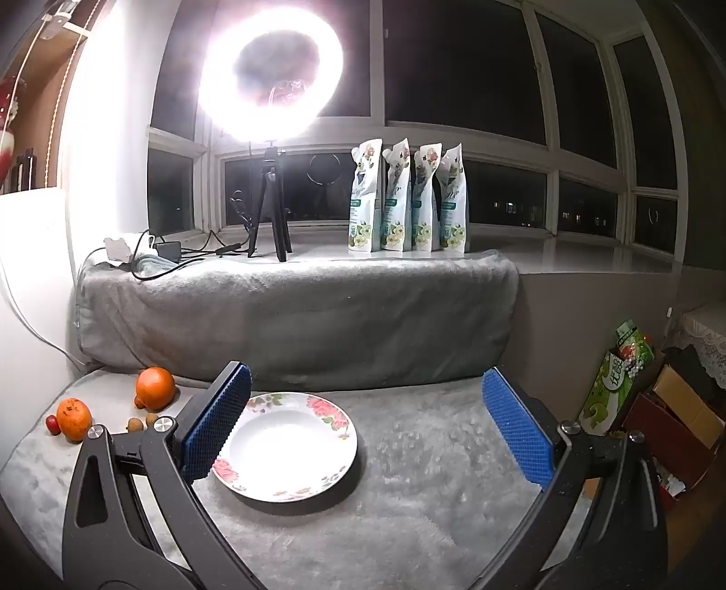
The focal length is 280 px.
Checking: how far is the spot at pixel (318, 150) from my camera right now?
1.037 m, roughly.
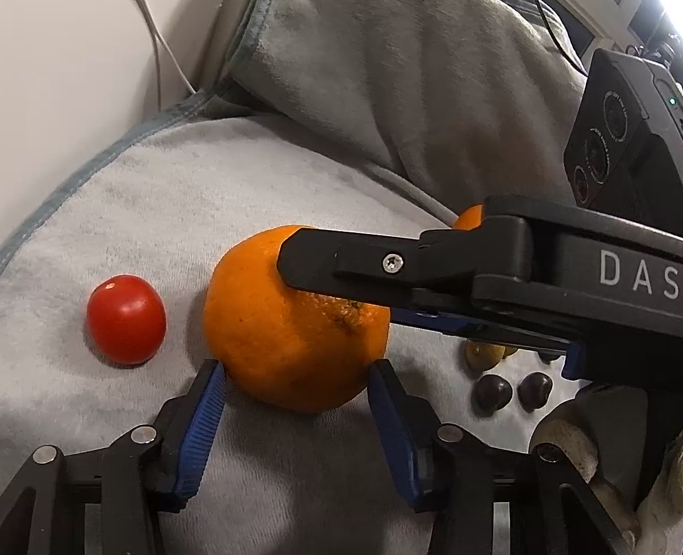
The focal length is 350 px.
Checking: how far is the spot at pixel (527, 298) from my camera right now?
0.051 m, roughly.
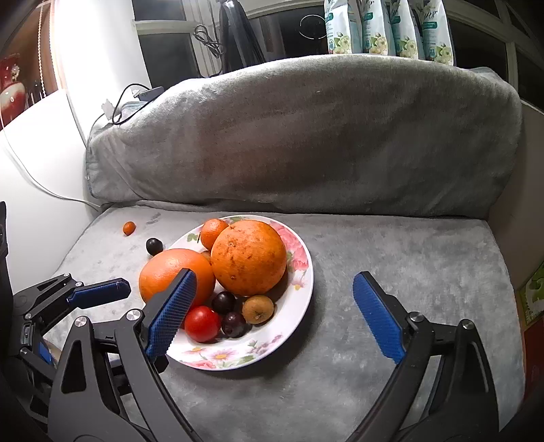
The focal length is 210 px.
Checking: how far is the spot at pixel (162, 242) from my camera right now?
0.295 m, roughly.
